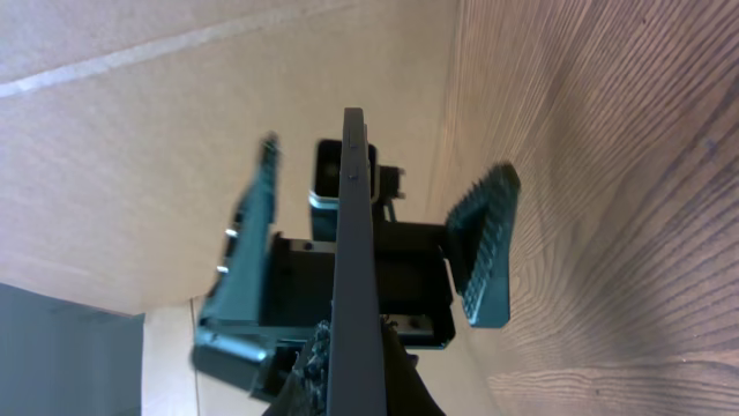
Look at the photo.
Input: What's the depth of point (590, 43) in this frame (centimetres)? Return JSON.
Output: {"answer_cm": 25.1}
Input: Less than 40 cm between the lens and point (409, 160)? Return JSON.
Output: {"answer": false}
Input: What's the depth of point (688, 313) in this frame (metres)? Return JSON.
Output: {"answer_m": 0.247}
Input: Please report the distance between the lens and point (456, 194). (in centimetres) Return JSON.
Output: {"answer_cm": 61.7}
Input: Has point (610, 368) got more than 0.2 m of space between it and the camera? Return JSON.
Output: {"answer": true}
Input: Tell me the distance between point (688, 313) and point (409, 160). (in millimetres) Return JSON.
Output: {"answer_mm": 457}
